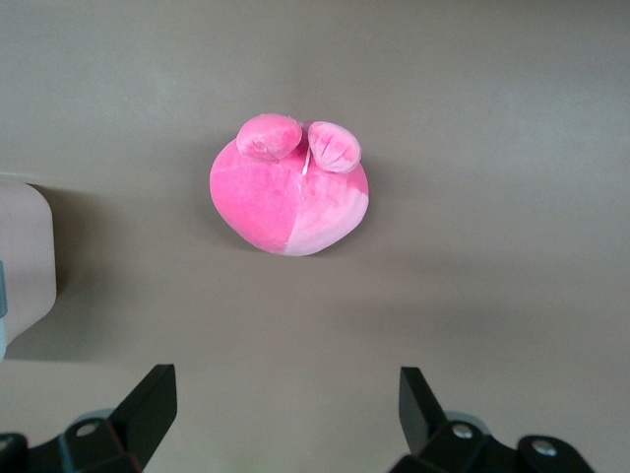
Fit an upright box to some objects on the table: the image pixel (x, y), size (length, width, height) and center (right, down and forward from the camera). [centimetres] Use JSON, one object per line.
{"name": "pink plush toy", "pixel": [285, 185], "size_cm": [15.9, 14.5, 18.6], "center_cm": [-2.8, -5.1, 42.8]}

